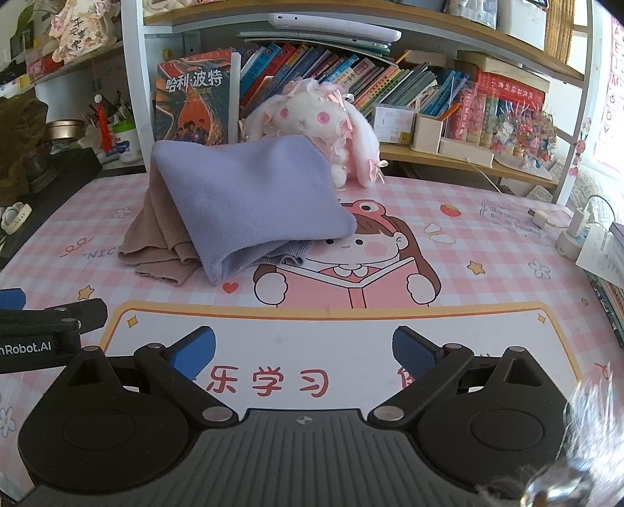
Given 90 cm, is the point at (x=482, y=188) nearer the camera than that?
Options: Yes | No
Yes
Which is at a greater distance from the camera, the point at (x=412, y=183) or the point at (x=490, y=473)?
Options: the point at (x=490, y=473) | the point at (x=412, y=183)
the point at (x=412, y=183)
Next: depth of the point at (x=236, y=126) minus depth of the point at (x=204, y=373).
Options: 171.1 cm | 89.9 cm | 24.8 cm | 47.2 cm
24.8 cm
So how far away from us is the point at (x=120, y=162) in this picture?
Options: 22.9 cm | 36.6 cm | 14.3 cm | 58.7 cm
58.7 cm
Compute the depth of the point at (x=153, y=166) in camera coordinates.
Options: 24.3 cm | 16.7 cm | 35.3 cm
35.3 cm
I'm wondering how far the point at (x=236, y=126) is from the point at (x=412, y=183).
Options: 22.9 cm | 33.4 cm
33.4 cm
